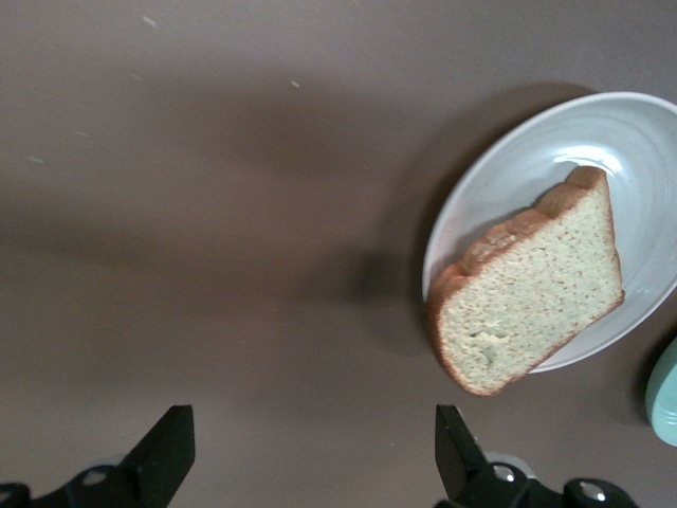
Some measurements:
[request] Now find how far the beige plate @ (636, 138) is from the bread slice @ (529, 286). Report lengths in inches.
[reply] Roughly 4.5in in a straight line.
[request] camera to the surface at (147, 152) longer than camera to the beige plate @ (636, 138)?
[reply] No
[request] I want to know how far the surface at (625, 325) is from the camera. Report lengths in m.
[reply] Depth: 0.313m.
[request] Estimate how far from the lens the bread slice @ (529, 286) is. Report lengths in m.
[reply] Approximately 0.253m.
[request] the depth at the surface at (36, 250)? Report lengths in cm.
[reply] Somewhere near 22.7cm.
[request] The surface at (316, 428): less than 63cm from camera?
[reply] Yes
